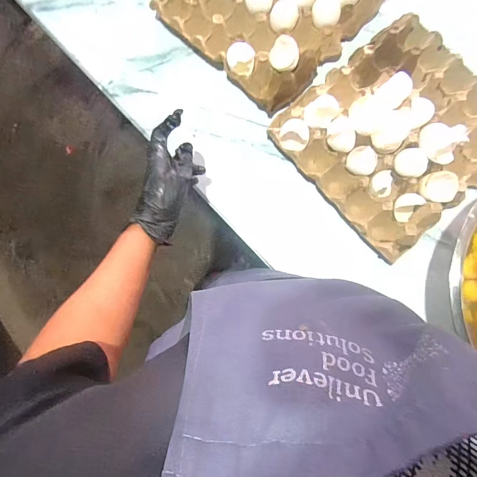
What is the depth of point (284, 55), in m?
0.50
